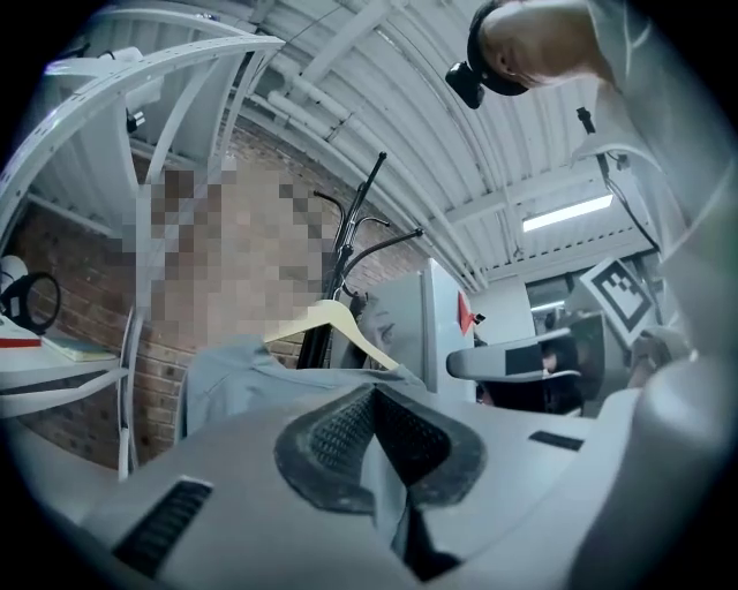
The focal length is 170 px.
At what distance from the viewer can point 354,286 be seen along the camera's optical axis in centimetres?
117.2

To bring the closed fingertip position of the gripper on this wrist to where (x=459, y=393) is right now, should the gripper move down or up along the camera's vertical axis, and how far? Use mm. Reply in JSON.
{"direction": "down", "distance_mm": 304}

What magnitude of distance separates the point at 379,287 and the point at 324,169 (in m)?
1.13

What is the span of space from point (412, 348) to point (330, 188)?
1267 mm

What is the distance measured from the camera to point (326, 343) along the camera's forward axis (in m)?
0.39

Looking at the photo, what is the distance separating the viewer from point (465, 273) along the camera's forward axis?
2485 mm

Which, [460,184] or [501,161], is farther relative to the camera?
[460,184]

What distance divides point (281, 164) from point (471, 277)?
2.79 m

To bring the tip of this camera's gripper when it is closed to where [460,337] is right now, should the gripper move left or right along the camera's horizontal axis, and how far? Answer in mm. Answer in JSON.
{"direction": "right", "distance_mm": 346}

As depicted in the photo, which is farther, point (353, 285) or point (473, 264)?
point (473, 264)

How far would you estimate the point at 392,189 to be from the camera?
53.28 inches

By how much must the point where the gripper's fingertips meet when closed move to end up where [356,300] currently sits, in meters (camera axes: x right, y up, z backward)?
(-0.051, 0.042, -0.394)

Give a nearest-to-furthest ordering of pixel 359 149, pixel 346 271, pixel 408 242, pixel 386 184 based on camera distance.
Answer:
pixel 346 271 → pixel 359 149 → pixel 386 184 → pixel 408 242

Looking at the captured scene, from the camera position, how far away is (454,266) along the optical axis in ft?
7.88

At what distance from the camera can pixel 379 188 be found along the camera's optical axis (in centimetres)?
134.5

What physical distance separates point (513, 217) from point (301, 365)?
2.75m

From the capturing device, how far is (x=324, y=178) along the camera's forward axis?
1169 millimetres

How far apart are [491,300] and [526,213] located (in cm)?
182.6

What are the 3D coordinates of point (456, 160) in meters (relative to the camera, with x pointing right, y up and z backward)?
(0.831, 1.338, -1.355)

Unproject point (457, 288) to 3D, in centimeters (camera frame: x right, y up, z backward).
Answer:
(38.1, 3.4, -72.7)

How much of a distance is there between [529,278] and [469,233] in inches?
69.47

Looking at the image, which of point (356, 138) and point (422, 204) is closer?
point (356, 138)

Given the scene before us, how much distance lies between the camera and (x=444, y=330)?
0.55 meters

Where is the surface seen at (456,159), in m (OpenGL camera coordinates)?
(0.826, 1.342, -1.343)

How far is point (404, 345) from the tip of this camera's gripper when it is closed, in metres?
0.50

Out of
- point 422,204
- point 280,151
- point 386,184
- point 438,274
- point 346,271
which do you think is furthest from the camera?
point 422,204

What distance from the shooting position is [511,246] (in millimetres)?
2299
